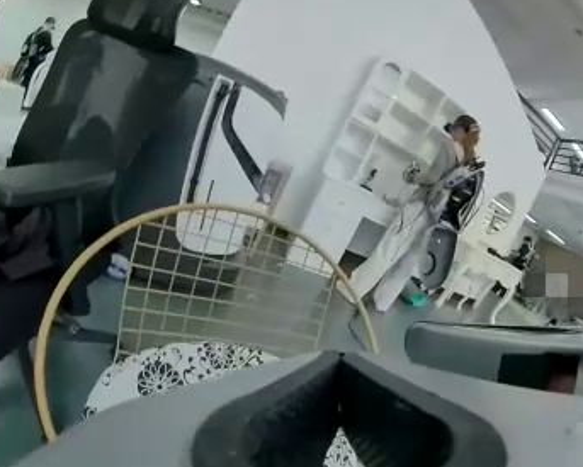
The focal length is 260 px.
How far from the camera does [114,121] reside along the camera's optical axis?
568 millimetres

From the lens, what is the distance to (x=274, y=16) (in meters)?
1.778

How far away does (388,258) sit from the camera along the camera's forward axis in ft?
5.373

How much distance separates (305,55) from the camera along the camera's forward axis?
1.880m

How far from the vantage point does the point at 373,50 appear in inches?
70.97

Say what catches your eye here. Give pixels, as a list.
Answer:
- cushion (170, 374)

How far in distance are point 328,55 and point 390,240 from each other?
159.7 centimetres

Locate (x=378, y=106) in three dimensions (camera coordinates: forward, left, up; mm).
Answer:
(1897, -690, 1059)

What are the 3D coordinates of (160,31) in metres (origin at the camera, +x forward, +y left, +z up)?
(0.532, 0.350, 0.508)

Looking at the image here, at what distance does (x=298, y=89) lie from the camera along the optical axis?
1.984 m

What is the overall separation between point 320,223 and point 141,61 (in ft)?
4.797

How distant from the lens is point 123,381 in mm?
333

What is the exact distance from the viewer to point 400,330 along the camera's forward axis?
1663 mm
